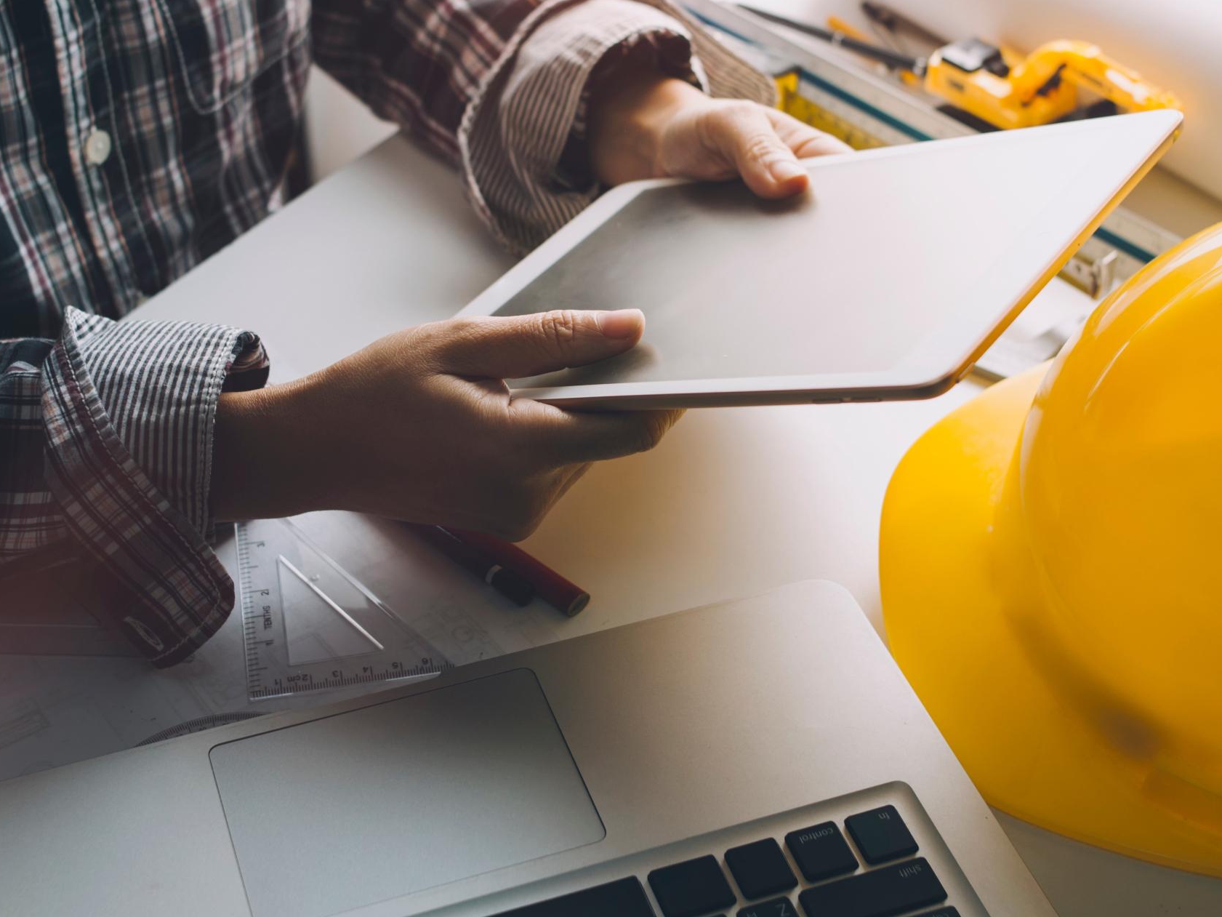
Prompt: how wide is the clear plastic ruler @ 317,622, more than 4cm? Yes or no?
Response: Yes.

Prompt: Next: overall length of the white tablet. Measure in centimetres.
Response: Roughly 24.7cm.

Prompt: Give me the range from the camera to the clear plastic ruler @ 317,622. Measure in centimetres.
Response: Roughly 68.5cm.

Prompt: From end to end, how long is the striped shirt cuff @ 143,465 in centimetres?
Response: Roughly 11.9cm.

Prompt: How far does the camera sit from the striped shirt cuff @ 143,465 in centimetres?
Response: Roughly 67.7cm.

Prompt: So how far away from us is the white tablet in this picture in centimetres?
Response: Roughly 65.6cm.

